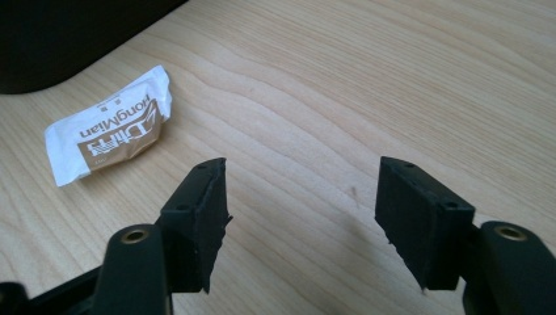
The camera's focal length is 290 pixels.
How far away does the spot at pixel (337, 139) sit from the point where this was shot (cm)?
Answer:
Around 14.0cm.
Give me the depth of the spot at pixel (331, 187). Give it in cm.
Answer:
It's roughly 12.9cm from the lens.
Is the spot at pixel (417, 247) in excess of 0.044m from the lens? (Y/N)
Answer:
Y
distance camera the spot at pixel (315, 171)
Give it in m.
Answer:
Close to 0.133m.
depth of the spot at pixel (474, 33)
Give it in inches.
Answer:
It's 6.8in away.
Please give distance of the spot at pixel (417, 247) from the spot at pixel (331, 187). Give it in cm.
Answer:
Around 5.8cm.
